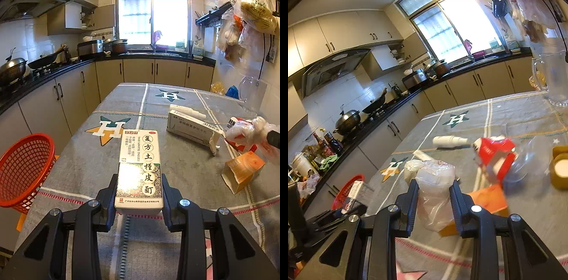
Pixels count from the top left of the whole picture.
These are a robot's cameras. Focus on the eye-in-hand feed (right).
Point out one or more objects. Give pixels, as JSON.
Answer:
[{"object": "clear glass jug", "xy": [554, 79]}, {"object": "crumpled clear plastic bag", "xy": [435, 185]}]

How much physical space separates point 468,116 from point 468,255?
1.313ft

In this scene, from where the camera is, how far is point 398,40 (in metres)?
1.640

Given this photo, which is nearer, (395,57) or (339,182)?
(339,182)

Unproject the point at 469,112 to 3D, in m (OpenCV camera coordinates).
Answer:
(0.148, -0.098, 0.450)

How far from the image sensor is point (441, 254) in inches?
5.09

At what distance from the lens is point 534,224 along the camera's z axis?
9.9cm

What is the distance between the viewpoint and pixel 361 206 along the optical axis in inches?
7.67

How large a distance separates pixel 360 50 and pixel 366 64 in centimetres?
47.5

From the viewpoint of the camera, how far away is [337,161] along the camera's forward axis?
0.781m

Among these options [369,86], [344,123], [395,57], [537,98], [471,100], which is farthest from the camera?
[395,57]

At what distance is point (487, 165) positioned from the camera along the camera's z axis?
0.170 metres

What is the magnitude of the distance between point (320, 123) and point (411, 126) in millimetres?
1056

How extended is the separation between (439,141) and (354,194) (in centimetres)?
23.7

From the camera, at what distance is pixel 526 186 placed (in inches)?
5.88

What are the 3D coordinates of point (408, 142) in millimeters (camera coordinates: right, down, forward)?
(-73, 8, 494)

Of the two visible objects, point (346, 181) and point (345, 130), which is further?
point (345, 130)

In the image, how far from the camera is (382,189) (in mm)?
327
